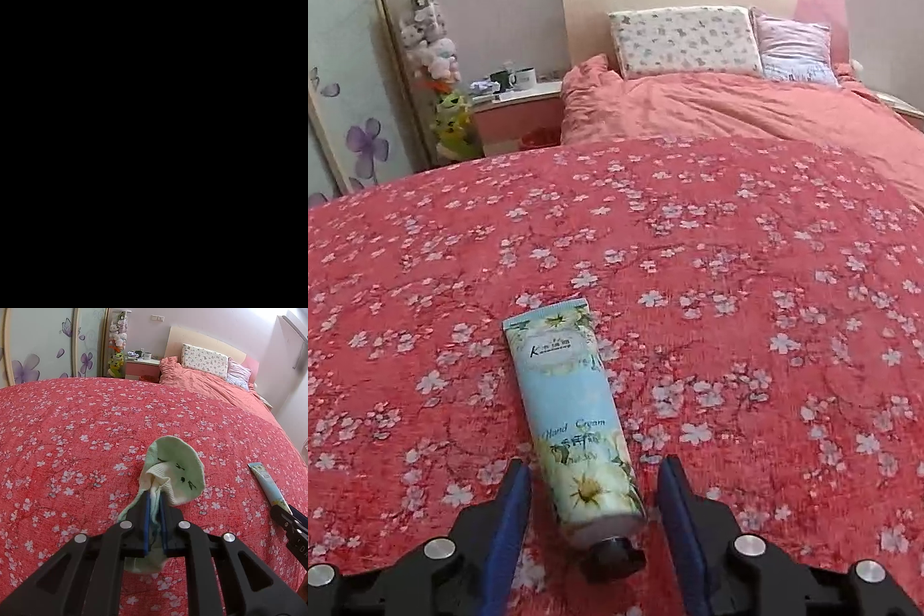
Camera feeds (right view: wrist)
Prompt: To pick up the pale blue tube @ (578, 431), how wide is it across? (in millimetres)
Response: approximately 27mm

